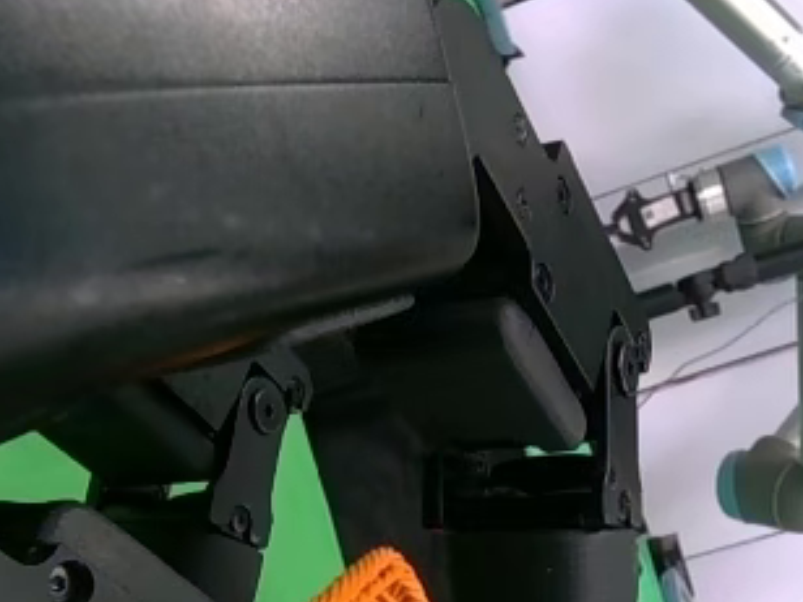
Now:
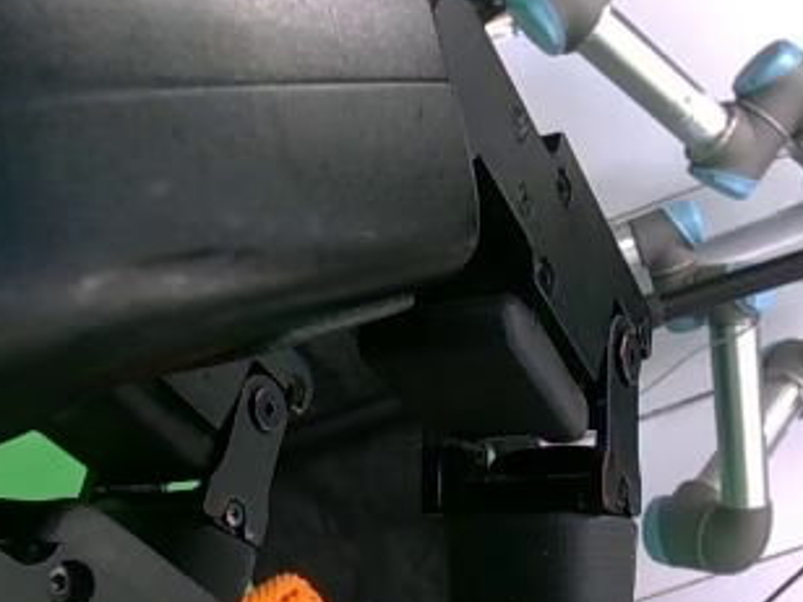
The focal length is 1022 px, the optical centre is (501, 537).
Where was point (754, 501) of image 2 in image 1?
out of view
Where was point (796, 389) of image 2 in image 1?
out of view
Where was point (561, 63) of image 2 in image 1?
out of view
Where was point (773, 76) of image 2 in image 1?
out of view
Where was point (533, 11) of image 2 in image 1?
out of view
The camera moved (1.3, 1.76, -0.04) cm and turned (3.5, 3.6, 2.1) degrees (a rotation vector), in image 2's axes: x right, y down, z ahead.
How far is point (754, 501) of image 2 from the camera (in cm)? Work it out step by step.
Same point in image 1: out of view, so can't triangulate
Depth ≈ 151.1 cm
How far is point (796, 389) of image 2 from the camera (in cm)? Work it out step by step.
Same point in image 1: out of view, so can't triangulate
Depth ≈ 173.5 cm
